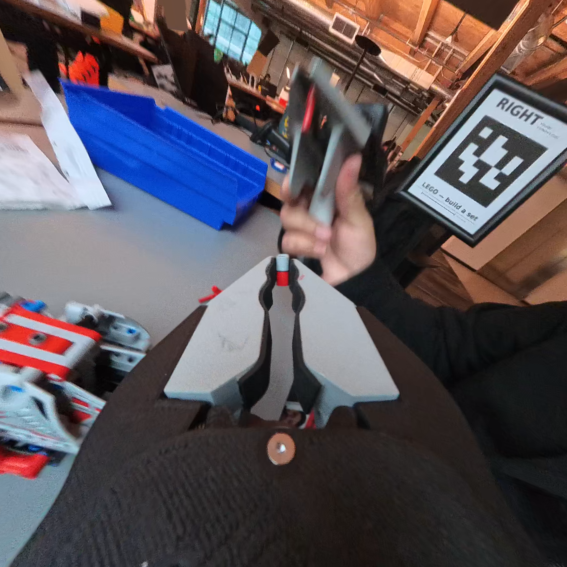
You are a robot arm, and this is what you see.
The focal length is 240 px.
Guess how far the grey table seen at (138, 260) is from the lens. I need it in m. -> Approx. 0.29 metres
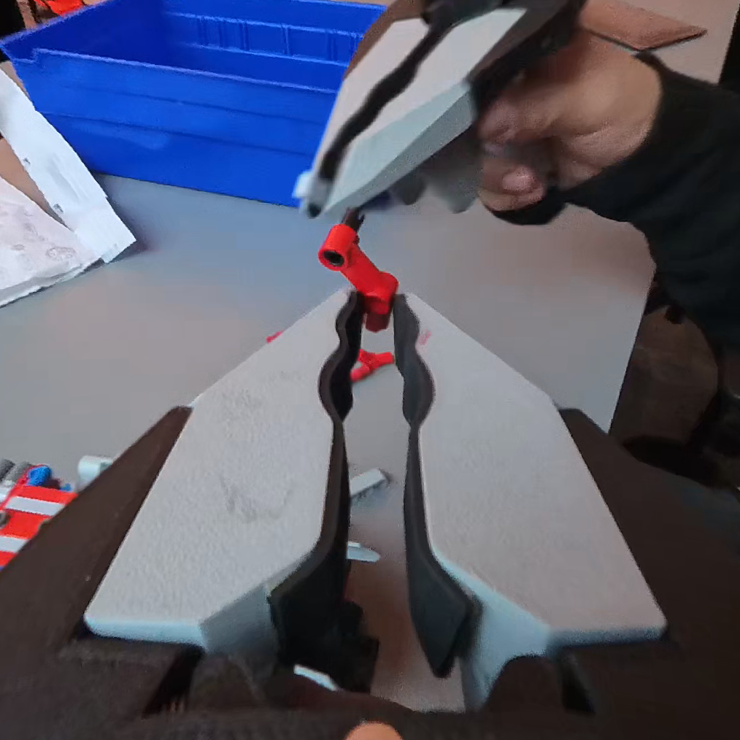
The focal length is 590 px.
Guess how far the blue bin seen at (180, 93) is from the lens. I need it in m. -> Approx. 0.42 metres
